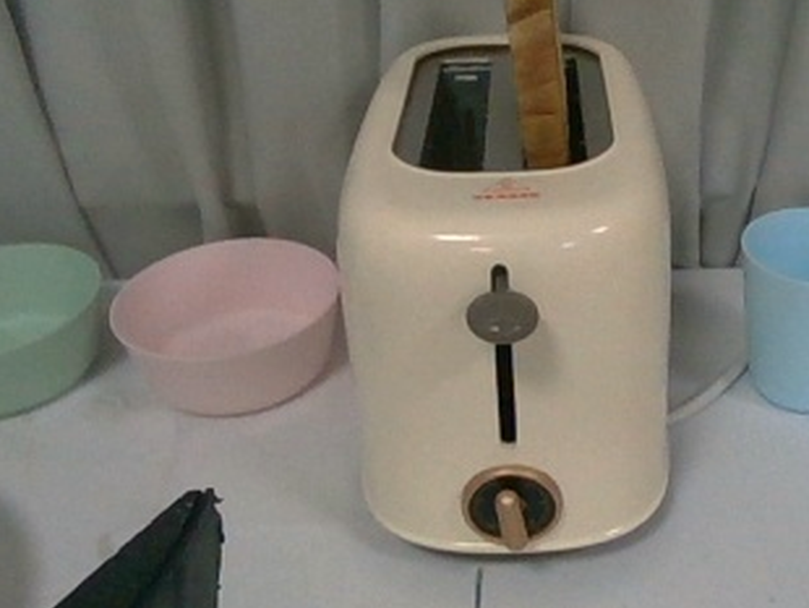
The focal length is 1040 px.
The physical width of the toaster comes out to 5 inches.
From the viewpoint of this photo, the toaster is 14 inches away.
